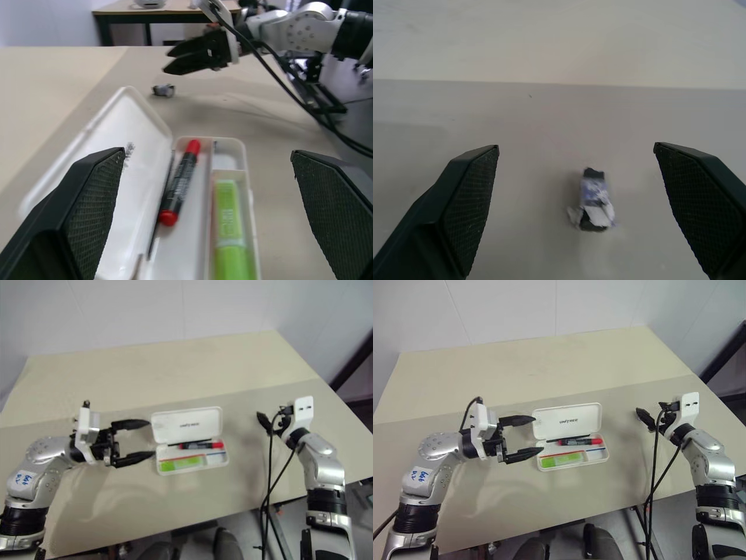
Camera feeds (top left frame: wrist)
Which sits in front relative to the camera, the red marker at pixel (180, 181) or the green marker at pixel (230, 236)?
The green marker
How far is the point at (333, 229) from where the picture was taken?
71 mm
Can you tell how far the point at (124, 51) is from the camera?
717 mm
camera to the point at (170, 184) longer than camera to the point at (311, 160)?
Yes
